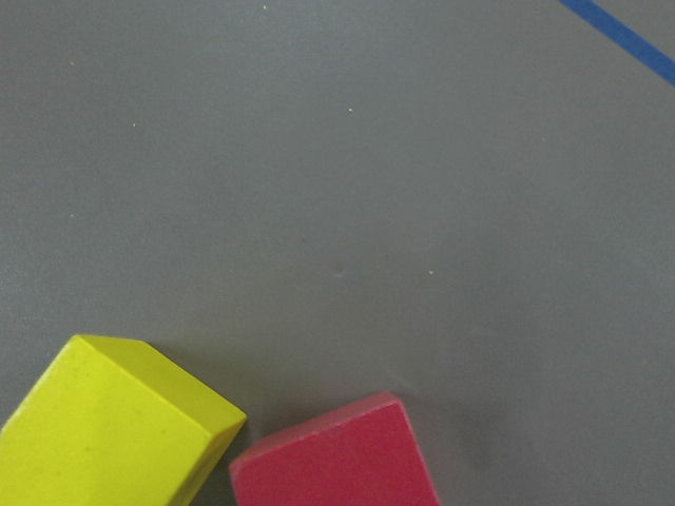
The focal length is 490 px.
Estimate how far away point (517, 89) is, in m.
0.207
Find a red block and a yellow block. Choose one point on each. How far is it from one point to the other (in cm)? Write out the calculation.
Red block: at (354, 455), depth ≈ 12.7 cm
Yellow block: at (116, 427), depth ≈ 13.1 cm
Offset across the image ≈ 6.4 cm
Depth offset = 13.1 − 12.7 = 0.4 cm
Distance = √(offset across the image² + depth offset²) = √(6.4² + 0.4²) = 6.4 cm
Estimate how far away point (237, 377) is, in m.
0.183
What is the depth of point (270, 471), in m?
0.127
